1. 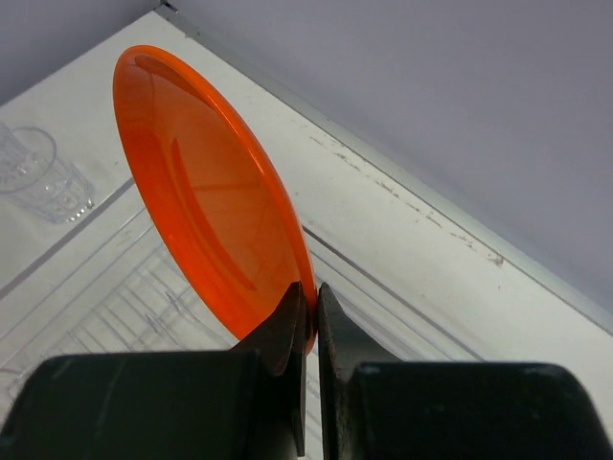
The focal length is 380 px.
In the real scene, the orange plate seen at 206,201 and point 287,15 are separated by 33 cm, point to point.
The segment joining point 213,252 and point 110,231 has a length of 30 cm.
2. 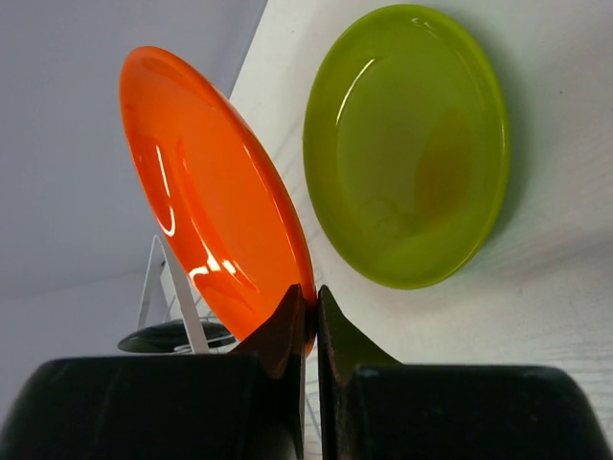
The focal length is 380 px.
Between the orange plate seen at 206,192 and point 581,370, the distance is 20 cm.
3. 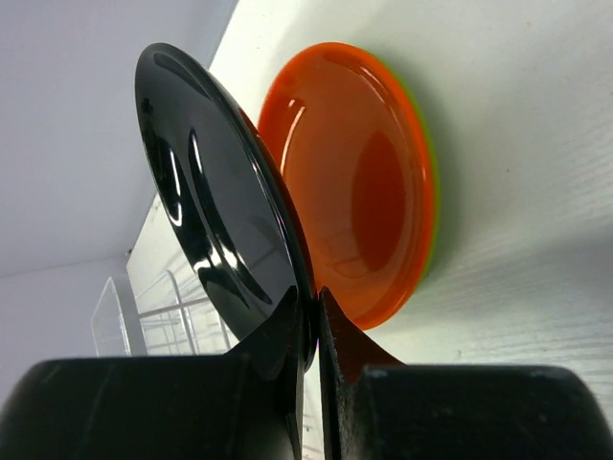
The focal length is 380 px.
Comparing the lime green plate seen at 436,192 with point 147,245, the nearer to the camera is the lime green plate seen at 436,192.
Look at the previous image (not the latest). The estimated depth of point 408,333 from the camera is 24 cm.
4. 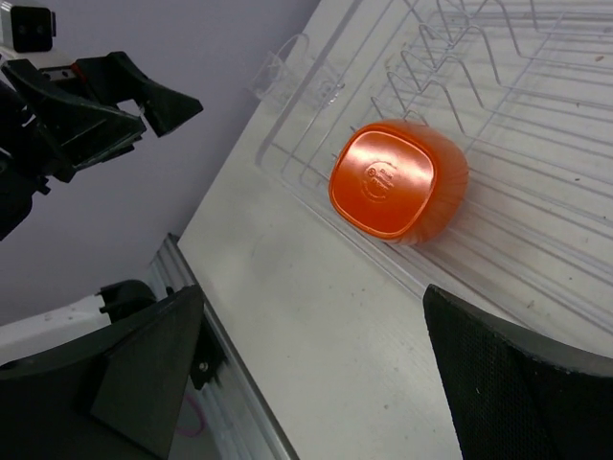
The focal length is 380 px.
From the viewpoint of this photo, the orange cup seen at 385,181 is 29 cm away.
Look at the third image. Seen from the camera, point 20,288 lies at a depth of 83 cm.
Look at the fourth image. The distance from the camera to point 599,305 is 27 cm.
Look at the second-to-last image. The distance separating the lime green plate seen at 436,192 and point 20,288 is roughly 98 cm.
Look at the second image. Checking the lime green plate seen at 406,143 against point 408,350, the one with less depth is the lime green plate seen at 406,143.
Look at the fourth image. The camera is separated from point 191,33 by 69 cm.
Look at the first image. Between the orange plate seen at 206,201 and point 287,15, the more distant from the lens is point 287,15.
